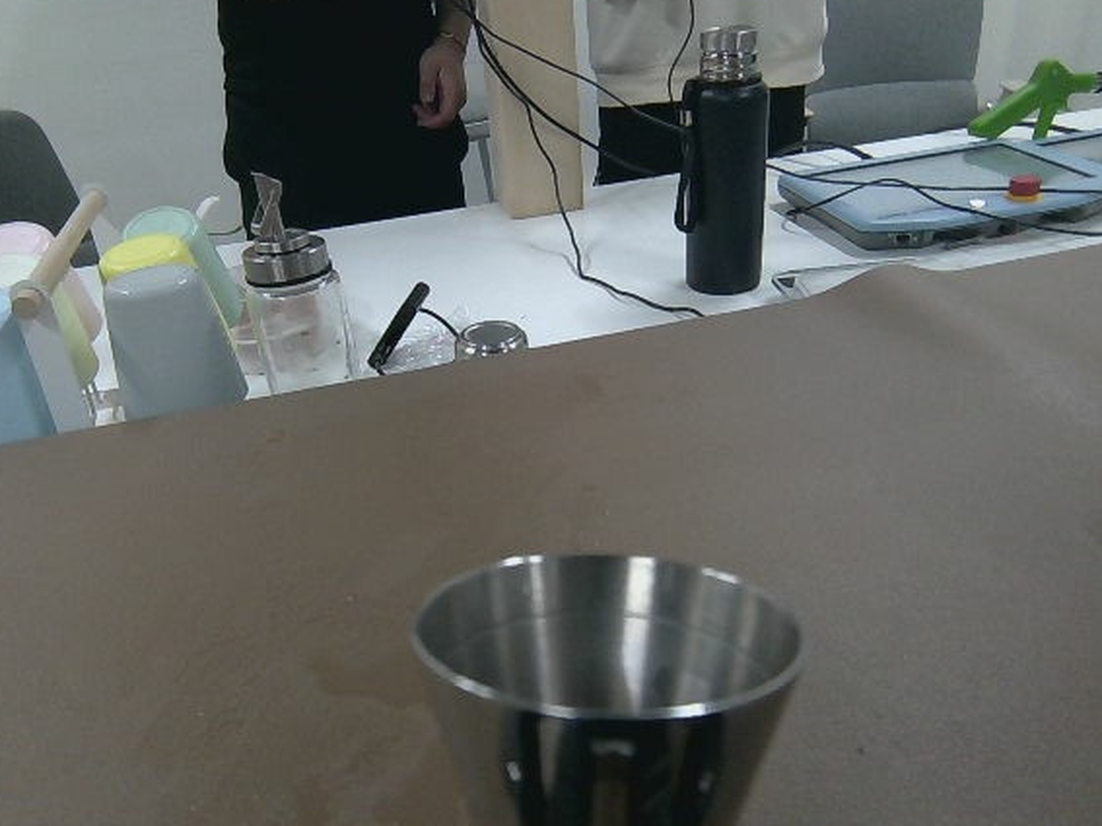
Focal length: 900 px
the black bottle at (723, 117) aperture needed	0.069m
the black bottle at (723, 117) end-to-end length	0.227m
